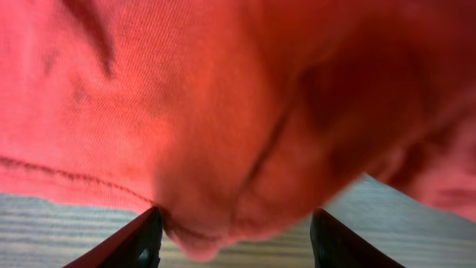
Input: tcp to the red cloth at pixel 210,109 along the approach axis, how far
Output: 1.3 cm.
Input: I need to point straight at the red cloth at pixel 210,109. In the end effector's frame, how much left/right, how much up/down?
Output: Left 0.9 cm / up 4.1 cm.
